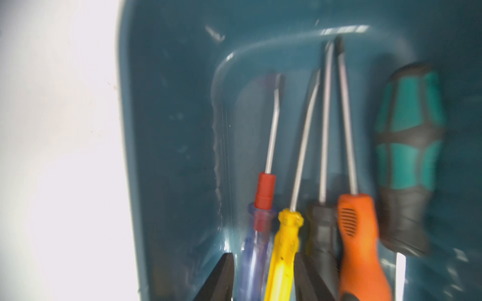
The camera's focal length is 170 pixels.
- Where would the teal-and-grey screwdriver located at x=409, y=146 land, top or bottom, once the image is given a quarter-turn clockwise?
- bottom
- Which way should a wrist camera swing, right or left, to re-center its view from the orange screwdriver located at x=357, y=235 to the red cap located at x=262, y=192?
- left
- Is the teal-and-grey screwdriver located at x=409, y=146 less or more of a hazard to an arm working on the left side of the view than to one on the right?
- less
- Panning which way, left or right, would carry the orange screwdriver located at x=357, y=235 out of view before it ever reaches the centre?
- left
